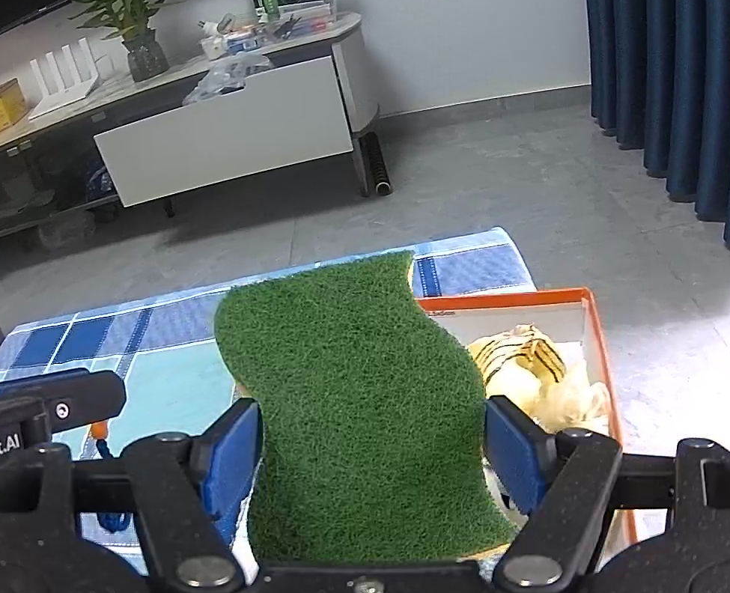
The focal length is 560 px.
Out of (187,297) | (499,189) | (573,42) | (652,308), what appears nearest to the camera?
(187,297)

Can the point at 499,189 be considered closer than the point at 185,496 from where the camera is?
No

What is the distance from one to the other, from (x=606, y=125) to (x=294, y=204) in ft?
3.10

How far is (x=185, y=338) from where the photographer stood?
510mm

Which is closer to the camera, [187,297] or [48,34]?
[187,297]

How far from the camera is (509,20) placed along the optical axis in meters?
1.53

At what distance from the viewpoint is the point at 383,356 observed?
15.0 centimetres

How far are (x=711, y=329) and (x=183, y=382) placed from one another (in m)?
0.88

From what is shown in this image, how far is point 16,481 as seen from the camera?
2.94 inches

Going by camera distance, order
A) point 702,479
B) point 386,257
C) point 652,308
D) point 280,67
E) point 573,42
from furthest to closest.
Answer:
point 573,42, point 280,67, point 652,308, point 386,257, point 702,479

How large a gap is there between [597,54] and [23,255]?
78.39 inches

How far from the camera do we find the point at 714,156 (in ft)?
3.26

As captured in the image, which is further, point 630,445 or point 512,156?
point 512,156

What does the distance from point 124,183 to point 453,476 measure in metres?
1.37

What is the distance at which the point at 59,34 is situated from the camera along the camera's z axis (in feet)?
4.71

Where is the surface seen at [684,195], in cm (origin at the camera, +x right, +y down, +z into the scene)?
(76.2, -23.6, 116.3)

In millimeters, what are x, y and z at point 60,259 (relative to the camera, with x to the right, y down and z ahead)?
(-988, -112, 1623)

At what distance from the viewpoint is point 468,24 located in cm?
154.9

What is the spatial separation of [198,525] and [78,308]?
1508mm

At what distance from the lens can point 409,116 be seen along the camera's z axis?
68.89 inches

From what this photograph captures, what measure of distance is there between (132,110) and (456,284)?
3.783 feet

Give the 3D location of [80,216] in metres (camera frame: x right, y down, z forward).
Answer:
(-0.916, -0.249, 1.624)

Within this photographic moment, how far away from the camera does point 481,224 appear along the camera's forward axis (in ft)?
4.23
